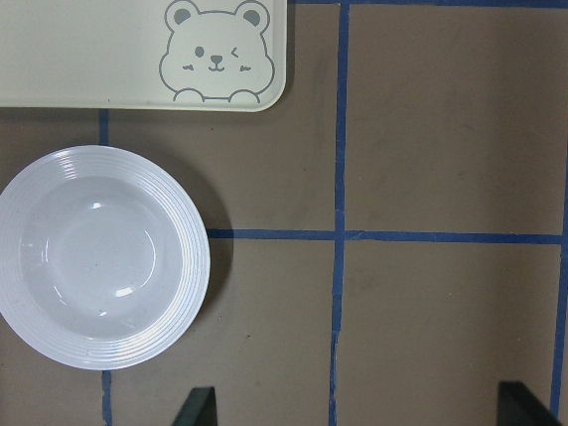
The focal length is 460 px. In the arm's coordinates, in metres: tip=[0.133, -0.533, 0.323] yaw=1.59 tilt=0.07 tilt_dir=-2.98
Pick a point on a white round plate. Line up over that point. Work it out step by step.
White round plate: at (104, 248)
Where the gripper would land: (336, 277)
Offset right in the image ≈ -0.239 m
Offset up in the image ≈ 0.033 m
Image right, in the arm's axes = (cos(yaw), sin(yaw)) = (cos(1.59), sin(1.59)) = (-0.019, 1.000)
Image up, in the arm's axes = (-sin(yaw), cos(yaw)) = (-1.000, -0.019)
Move = offset right · image right + offset up · image up = -0.239 · (-0.019, 1.000) + 0.033 · (-1.000, -0.019) = (-0.028, -0.240) m
Target = tip + move = (0.133, -0.533) + (-0.028, -0.240) = (0.105, -0.773) m
Distance to move = √((-0.028)² + (-0.240)²) = 0.242 m
Already lined up (within 0.02 m)? 0.242 ≥ 0.02, so no
